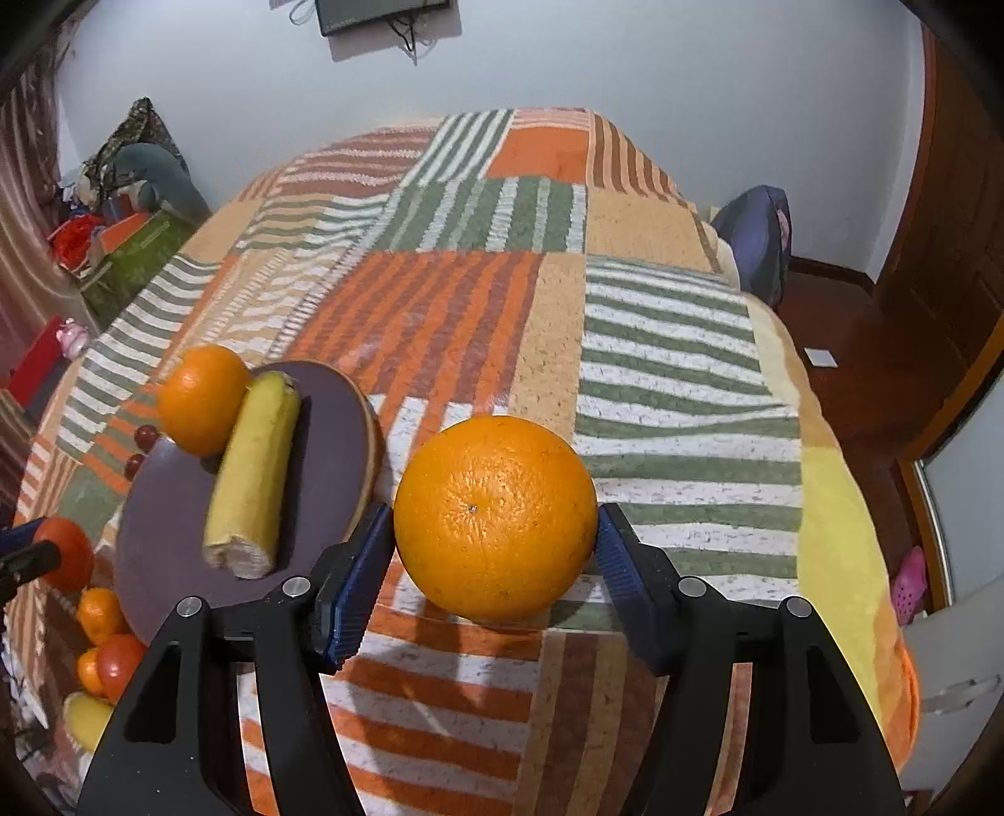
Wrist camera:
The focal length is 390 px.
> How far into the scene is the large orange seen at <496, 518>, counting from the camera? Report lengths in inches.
It's 3.8 inches away.
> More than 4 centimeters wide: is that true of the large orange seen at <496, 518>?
yes
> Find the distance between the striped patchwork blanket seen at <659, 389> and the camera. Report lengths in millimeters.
Around 198 millimeters.
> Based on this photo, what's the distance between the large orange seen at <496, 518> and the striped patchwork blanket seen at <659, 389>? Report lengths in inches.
~5.6 inches
